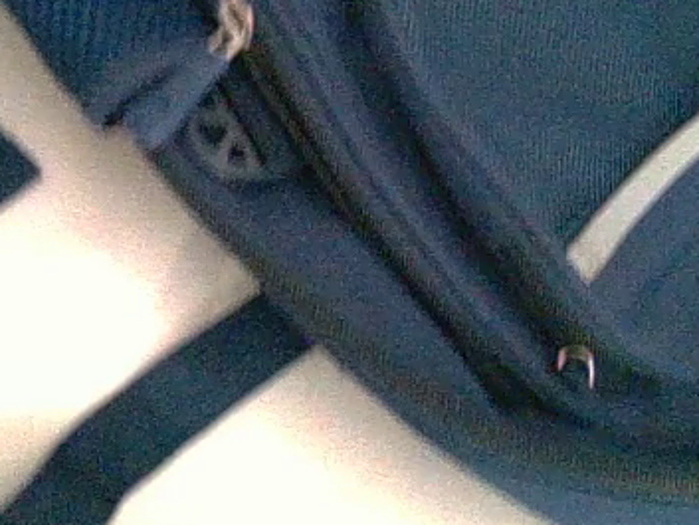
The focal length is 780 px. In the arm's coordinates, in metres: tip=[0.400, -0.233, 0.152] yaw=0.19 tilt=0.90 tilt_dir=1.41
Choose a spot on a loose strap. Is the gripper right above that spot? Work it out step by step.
Loose strap: at (105, 474)
Going straight down, the gripper lands at: (134, 486)
Offset right in the image ~ -0.008 m
Offset up in the image ~ 0.002 m
Image right, in the arm's axes = (cos(yaw), sin(yaw)) = (cos(0.19), sin(0.19)) = (0.982, 0.189)
Image up, in the arm's axes = (-sin(yaw), cos(yaw)) = (-0.189, 0.982)
Move = offset right * image right + offset up * image up = -0.008 * (0.982, 0.189) + 0.002 * (-0.189, 0.982) = (-0.008, 0.000) m
Target = tip + move = (0.400, -0.233) + (-0.008, 0.000) = (0.392, -0.233) m
Length of the move = sqrt((-0.008)**2 + 0.000**2) = 0.008 m
Lined up (within 0.02 m)? 0.008 < 0.02, so yes
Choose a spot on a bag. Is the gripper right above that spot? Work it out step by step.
Bag: at (533, 70)
Going straight down, the gripper lands at: (134, 486)
Offset right in the image ~ 0.091 m
Offset up in the image ~ 0.108 m
Image right, in the arm's axes = (cos(yaw), sin(yaw)) = (cos(0.19), sin(0.19)) = (0.982, 0.189)
Image up, in the arm's axes = (-sin(yaw), cos(yaw)) = (-0.189, 0.982)
Move = offset right * image right + offset up * image up = 0.091 * (0.982, 0.189) + 0.108 * (-0.189, 0.982) = (0.069, 0.123) m
Target = tip + move = (0.400, -0.233) + (0.069, 0.123) = (0.469, -0.110) m
Length of the move = sqrt(0.069**2 + 0.123**2) = 0.141 m
Lined up (within 0.02 m)? 0.141 >= 0.02, so no
